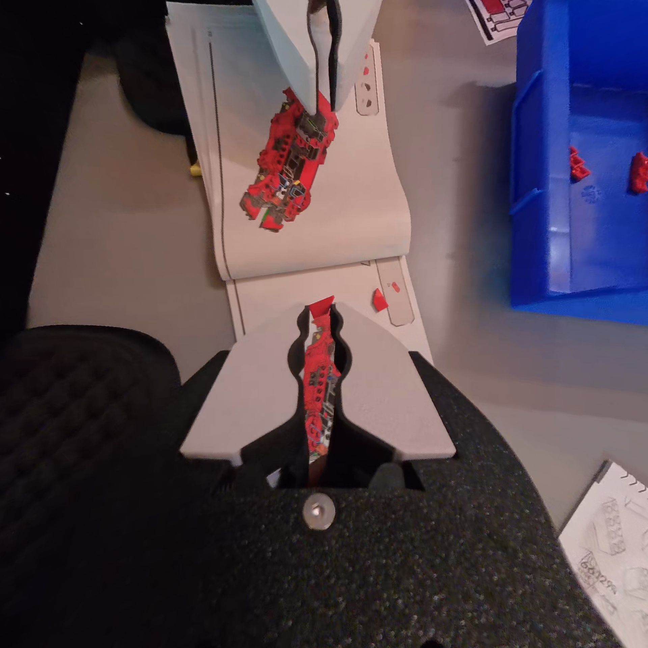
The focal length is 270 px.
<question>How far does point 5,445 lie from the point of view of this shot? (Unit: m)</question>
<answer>The depth is 0.155 metres.</answer>
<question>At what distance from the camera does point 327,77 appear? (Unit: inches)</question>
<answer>7.7 inches, roughly.</answer>
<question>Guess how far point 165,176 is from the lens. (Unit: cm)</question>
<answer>Roughly 20.1 centimetres.</answer>
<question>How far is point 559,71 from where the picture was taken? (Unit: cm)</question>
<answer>Its depth is about 15.6 centimetres.</answer>
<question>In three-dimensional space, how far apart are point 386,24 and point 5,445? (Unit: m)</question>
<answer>That's roughly 0.396 metres.</answer>
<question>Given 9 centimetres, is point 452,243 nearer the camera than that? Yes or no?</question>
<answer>No</answer>
